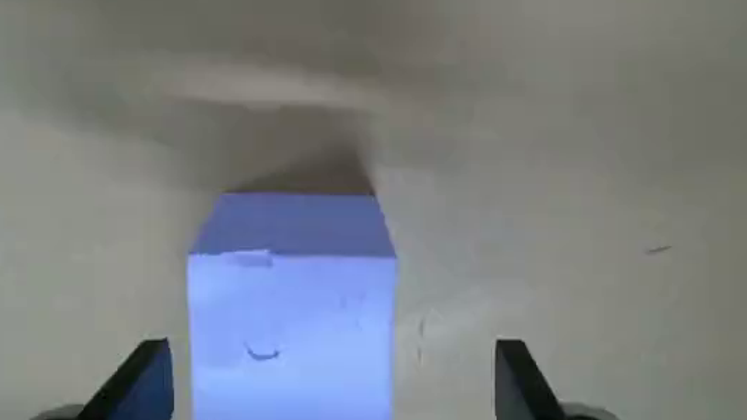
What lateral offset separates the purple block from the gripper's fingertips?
11mm left

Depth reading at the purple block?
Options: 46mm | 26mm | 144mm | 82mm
144mm

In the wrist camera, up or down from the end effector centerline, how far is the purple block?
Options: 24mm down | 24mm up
24mm up

